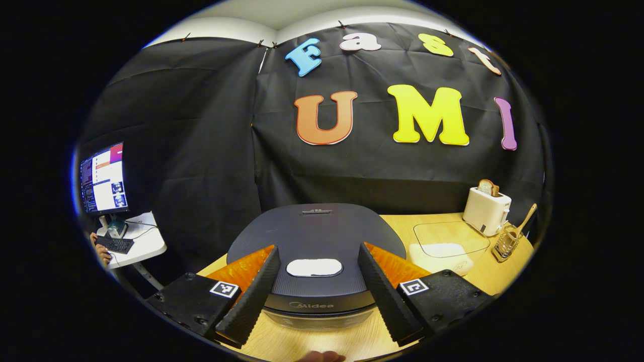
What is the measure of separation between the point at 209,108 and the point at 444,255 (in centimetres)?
118.6

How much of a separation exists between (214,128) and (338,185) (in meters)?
0.72

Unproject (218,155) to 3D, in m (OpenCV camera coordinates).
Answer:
(-0.538, -0.167, 0.698)

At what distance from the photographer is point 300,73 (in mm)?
678

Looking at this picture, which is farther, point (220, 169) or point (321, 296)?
point (220, 169)

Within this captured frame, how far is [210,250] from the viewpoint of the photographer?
2.219 ft

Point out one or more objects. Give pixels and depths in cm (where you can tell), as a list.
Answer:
- dark rice cooker (317, 231)
- monitor (103, 178)
- white toaster (485, 211)
- keyboard (115, 245)
- rice container (443, 249): 31.7 cm
- white oval button (314, 267)

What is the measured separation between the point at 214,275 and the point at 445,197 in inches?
28.83

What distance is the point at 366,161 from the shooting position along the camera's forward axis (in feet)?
1.97

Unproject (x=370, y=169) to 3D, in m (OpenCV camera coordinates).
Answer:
(0.190, -0.062, 0.598)

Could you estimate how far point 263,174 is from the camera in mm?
826

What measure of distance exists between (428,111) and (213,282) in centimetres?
71.5

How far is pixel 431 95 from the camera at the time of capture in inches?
16.35

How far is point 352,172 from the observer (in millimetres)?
623

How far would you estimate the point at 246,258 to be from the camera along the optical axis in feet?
0.38

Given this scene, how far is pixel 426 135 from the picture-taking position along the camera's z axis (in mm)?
477

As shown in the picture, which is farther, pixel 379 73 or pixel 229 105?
pixel 229 105
